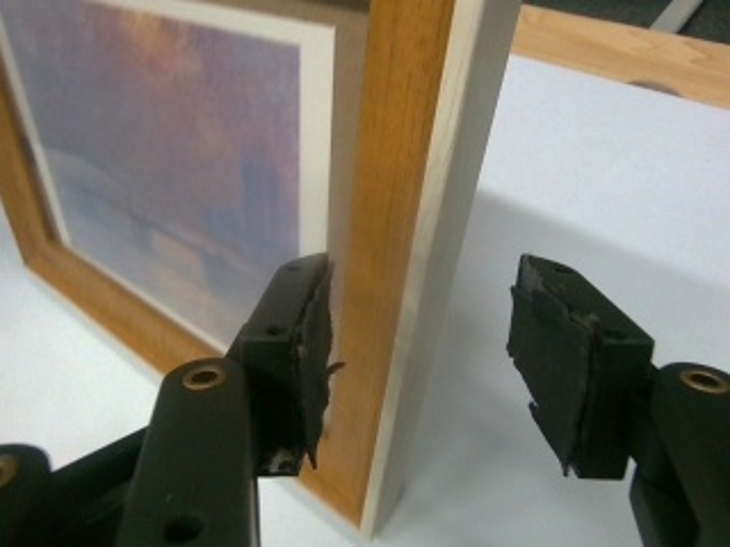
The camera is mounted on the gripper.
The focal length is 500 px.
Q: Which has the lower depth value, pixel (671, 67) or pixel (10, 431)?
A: Pixel (10, 431)
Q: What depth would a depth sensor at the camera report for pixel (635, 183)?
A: 26.7cm
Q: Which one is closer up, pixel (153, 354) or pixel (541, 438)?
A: Pixel (541, 438)
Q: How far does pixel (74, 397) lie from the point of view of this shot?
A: 24.5cm
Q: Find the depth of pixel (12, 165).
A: 24.5cm
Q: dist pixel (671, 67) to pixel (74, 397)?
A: 42.7cm
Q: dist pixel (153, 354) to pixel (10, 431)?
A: 8.0cm
